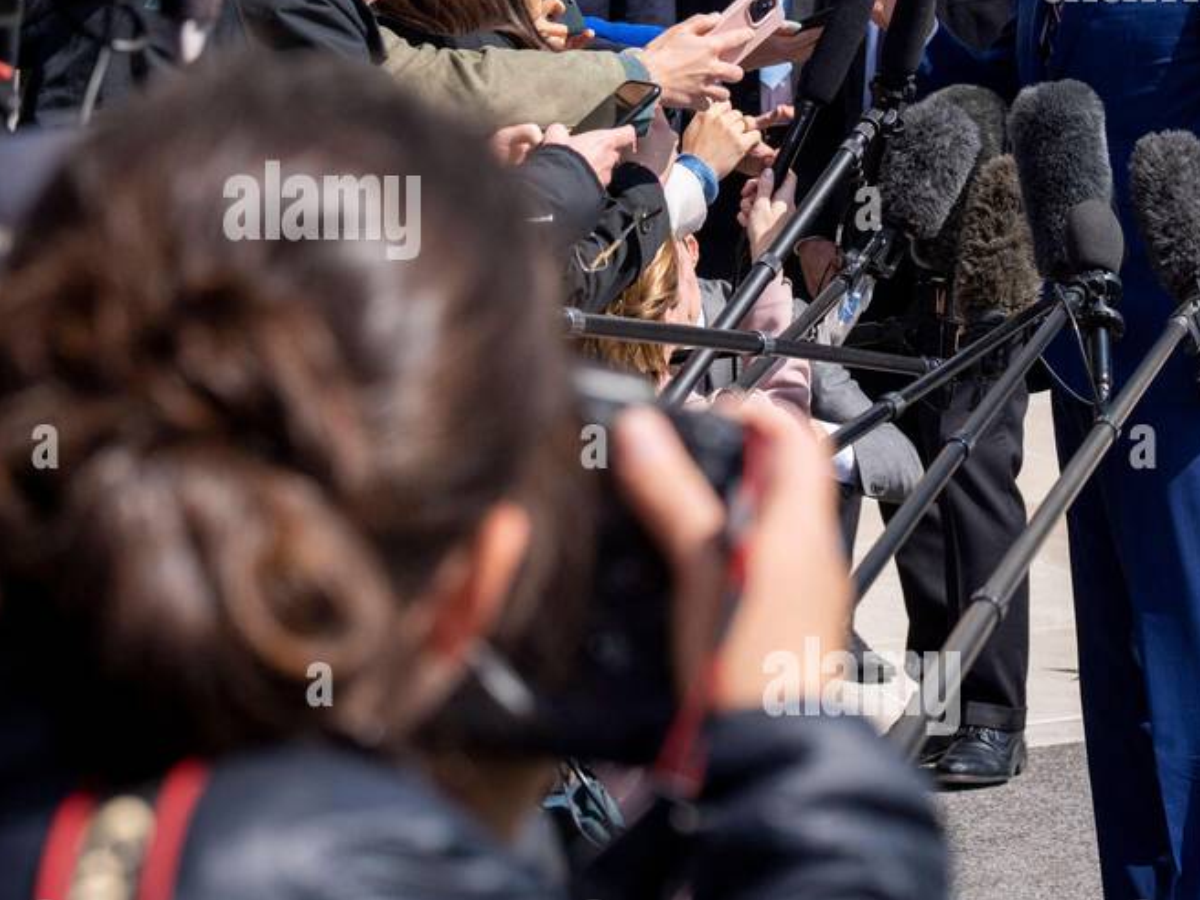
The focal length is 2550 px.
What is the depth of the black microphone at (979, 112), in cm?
412.1
